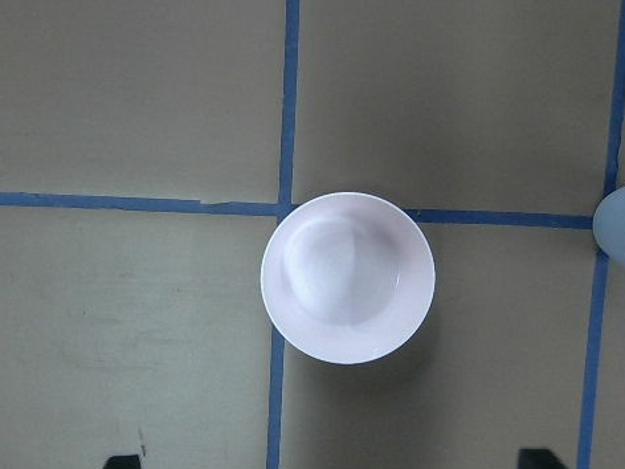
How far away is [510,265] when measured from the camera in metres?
0.47

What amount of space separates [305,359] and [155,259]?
0.14 m

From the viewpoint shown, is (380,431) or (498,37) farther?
(380,431)

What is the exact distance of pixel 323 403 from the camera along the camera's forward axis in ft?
1.57

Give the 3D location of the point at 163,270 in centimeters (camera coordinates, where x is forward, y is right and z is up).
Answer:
(46.9, -11.4, -2.8)

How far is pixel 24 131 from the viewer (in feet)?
1.50

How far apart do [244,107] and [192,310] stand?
0.519 ft

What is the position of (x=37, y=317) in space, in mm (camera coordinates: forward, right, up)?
(472, -214, -64)

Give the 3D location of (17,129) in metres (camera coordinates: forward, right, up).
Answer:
(0.458, -0.222, 0.079)

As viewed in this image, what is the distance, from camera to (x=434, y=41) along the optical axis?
0.45 metres

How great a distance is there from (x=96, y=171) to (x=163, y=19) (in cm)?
12.3

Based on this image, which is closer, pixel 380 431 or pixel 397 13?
pixel 397 13

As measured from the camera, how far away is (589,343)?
1.557 feet

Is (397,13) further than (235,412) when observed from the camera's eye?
No

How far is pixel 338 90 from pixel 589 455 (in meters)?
0.34

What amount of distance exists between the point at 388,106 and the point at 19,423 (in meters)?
0.38

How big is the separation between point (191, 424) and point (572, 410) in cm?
29.4

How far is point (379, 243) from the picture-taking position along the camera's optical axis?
460 millimetres

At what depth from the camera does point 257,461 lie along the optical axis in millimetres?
484

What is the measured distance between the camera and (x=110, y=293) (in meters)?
0.47

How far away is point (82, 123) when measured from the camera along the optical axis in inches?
18.01
